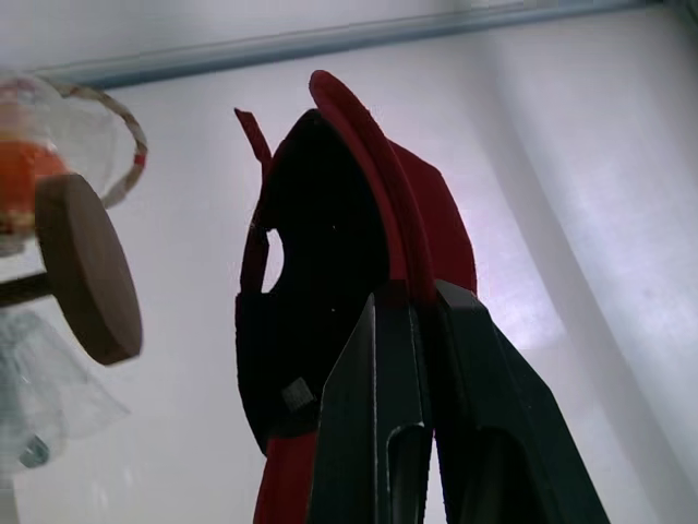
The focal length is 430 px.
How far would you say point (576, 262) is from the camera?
2.385 ft

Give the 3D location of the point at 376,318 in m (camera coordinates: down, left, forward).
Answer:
(0.010, -0.006, 0.078)

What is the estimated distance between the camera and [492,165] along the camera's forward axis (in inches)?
29.62

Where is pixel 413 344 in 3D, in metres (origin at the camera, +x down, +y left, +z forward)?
(0.014, -0.012, 0.072)

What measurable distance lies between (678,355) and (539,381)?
2.759ft

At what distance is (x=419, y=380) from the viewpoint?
0.216 feet

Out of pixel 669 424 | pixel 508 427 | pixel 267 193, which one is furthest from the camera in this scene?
pixel 669 424

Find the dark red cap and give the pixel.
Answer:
(436, 206)

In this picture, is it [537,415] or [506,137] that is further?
[506,137]

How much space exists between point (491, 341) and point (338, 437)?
2.9 cm

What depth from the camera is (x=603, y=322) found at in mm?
704

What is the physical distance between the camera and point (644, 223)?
0.771 meters

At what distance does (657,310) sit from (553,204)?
0.249 metres

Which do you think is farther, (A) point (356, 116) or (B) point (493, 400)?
(A) point (356, 116)

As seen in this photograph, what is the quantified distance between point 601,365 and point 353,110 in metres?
0.736

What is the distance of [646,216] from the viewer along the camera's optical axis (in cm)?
77.5

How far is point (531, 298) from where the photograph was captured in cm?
69.5

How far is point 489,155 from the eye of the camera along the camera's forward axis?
0.757 m
